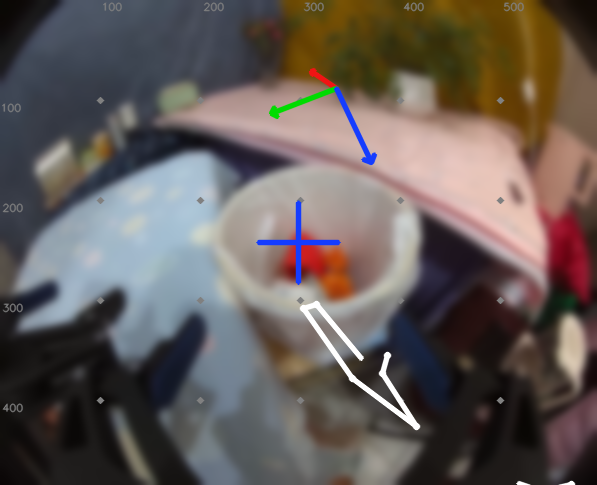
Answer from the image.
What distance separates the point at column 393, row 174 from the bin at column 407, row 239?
11.6 cm

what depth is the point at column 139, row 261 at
25.9 cm

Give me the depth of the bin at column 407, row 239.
23.4 cm

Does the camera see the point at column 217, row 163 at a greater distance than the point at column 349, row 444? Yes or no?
yes

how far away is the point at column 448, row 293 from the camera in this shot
49.5 cm

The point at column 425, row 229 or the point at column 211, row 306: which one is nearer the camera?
the point at column 211, row 306

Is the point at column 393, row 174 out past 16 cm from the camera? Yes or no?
yes

